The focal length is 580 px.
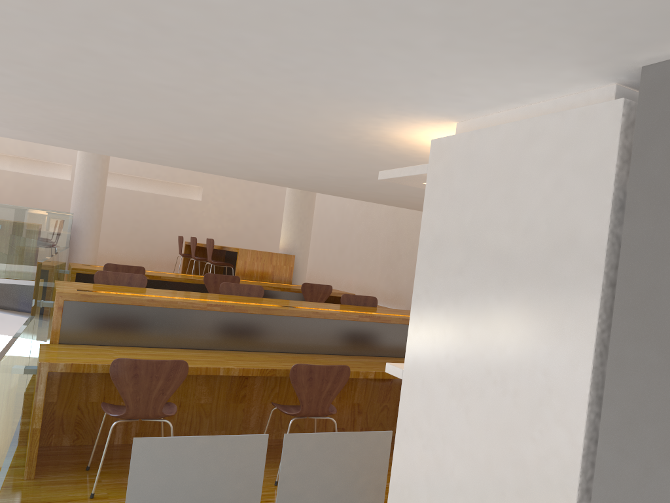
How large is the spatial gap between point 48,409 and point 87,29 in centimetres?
331

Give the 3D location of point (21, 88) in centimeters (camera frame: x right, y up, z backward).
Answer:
(-56, 29, -104)

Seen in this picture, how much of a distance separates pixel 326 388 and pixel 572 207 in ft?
9.52

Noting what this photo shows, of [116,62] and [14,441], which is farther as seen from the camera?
[14,441]

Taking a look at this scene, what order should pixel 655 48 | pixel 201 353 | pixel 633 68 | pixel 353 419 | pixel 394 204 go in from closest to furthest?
pixel 655 48, pixel 633 68, pixel 394 204, pixel 201 353, pixel 353 419

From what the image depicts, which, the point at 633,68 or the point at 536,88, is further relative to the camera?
the point at 536,88

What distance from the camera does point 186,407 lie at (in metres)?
3.80

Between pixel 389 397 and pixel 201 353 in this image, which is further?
pixel 389 397

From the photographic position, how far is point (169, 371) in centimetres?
300

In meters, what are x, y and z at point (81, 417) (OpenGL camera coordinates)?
(-1.54, -1.01, -3.52)

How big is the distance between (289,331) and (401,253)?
4.62 m

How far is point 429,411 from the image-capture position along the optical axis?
85cm

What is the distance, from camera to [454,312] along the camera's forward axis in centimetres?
82

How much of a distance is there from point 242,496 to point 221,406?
1.95 m

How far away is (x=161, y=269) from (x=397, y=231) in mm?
4405

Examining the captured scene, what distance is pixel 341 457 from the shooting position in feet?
7.17

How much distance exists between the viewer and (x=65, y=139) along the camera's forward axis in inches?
62.5

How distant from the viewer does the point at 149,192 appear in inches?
402

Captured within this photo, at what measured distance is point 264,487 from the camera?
3.24 meters

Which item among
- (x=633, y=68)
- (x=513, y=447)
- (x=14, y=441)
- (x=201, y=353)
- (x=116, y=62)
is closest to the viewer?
(x=633, y=68)

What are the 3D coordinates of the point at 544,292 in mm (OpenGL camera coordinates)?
(245, -48, -681)

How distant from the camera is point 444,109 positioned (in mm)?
840

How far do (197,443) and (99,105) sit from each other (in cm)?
124
